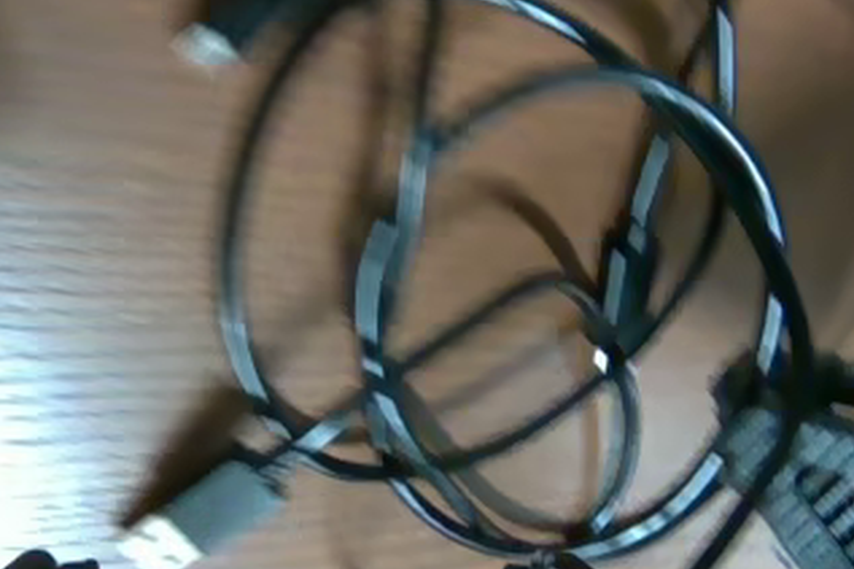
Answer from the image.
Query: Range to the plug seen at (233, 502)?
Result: 17.9 cm
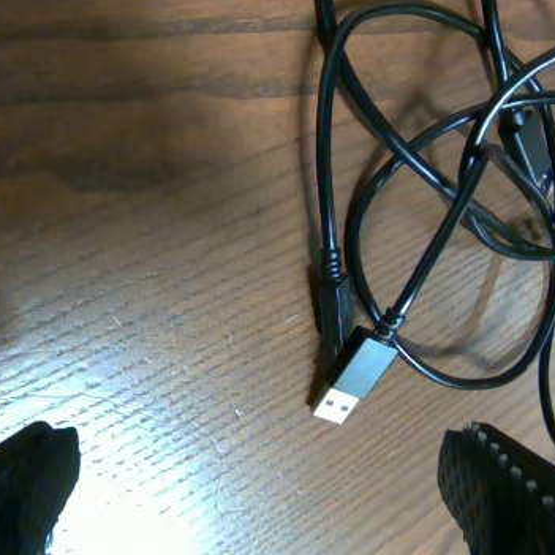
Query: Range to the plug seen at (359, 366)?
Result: 16.6 cm
